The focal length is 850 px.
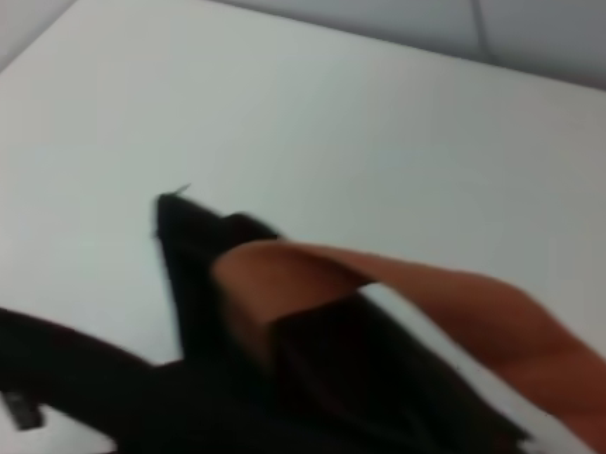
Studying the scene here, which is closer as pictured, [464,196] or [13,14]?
[464,196]

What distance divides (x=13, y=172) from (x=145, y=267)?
0.176 m

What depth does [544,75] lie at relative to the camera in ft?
1.715

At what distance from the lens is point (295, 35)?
2.017ft

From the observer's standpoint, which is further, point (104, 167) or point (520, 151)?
point (104, 167)

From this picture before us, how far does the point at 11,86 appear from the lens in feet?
2.328

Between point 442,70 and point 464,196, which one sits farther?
point 442,70

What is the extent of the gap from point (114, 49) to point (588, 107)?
0.383 m

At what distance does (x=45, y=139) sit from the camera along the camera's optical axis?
2.112 feet

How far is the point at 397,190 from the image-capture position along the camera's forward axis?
490 mm

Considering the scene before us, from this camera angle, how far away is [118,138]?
61.2cm

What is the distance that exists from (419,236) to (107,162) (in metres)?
0.249

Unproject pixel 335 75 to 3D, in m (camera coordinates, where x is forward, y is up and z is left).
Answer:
(0.572, 0.102, -0.022)

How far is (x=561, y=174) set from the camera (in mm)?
459

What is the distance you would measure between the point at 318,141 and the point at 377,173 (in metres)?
0.054

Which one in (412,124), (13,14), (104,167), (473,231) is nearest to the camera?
(473,231)

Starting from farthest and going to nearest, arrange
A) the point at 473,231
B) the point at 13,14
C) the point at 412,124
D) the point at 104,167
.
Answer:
the point at 13,14 → the point at 104,167 → the point at 412,124 → the point at 473,231

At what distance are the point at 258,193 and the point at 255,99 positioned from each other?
8.9 centimetres

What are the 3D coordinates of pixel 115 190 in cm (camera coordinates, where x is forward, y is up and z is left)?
(57.7, 2.5, 12.7)

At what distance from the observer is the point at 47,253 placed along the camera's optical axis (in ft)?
1.842

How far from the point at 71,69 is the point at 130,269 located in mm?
244

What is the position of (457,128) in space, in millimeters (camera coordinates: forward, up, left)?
(504, 58, -91)

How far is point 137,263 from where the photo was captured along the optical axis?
526 millimetres
